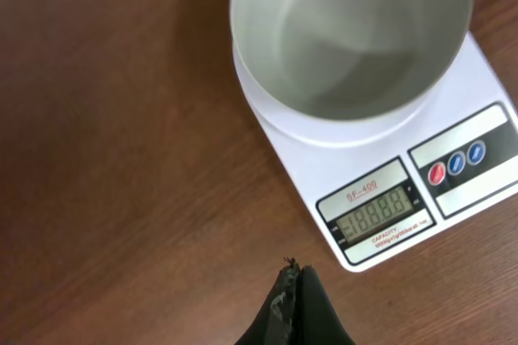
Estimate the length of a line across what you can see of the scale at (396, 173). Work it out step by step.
Real span: about 15.2 cm
Edges: (285, 168), (488, 65)
Span in pixels = sqrt((488 - 285)^2 + (168 - 65)^2) = 228 px
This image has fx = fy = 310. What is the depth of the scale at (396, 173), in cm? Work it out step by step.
Depth = focal length * real span / span in pixels = 310 * 15.2 / 228 = 20.7 cm
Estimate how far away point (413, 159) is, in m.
0.213
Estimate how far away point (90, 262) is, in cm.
27.8
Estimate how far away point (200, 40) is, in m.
0.257
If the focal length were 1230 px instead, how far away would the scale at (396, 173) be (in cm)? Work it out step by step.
Depth = focal length * real span / span in pixels = 1230 * 15.2 / 228 = 82.0 cm
